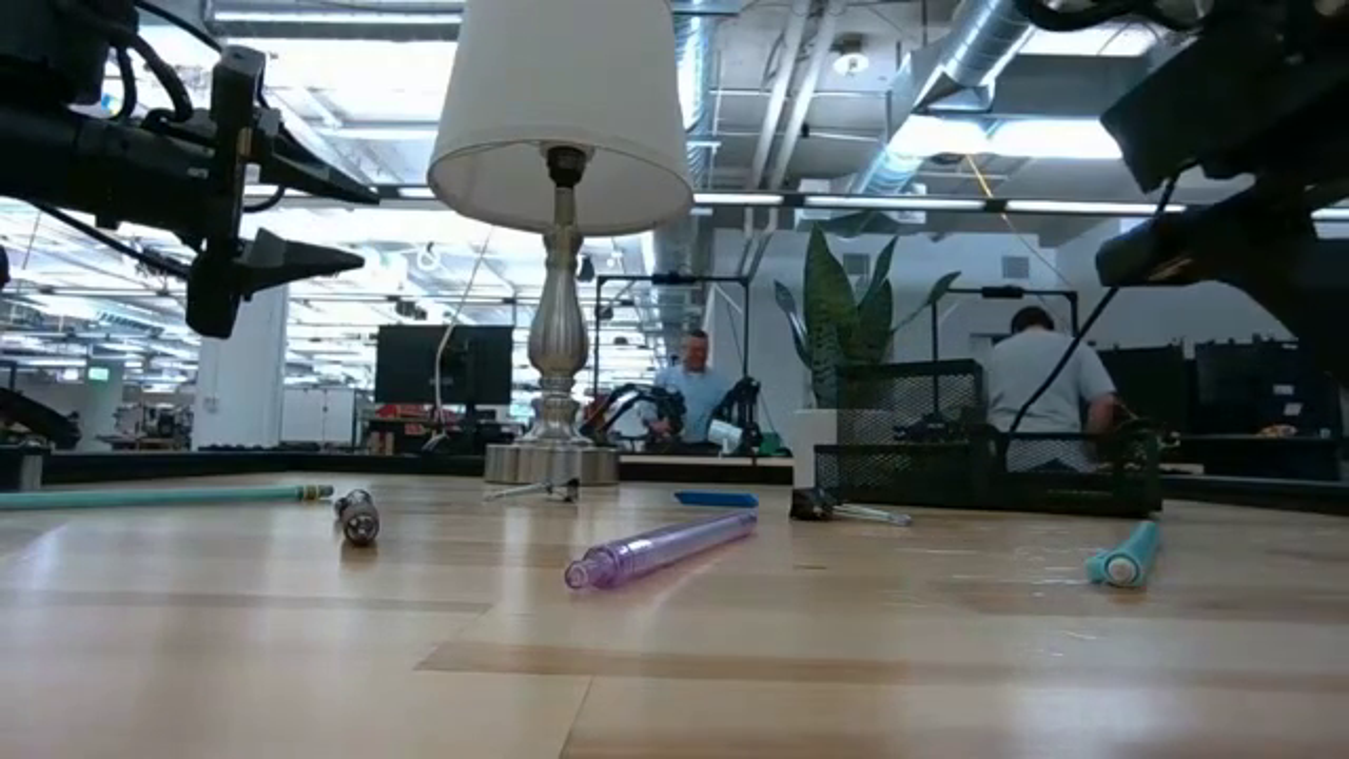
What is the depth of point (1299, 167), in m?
0.236
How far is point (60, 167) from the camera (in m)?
0.381
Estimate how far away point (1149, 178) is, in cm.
22.8
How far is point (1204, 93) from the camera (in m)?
0.204
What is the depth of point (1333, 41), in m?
0.184
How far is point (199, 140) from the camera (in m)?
0.434
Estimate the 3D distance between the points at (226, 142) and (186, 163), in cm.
2.5
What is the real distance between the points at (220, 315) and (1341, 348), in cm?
57.7
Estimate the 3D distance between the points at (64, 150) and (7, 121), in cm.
2.7
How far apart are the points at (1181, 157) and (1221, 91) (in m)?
0.021
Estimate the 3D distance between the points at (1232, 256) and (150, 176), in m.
0.534
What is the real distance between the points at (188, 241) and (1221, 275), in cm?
53.5
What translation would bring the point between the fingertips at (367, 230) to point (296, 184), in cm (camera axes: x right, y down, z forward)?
-2.0, -1.7, -5.6
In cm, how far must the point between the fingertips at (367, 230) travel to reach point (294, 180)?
6.5
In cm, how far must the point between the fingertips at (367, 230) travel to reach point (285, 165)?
7.5
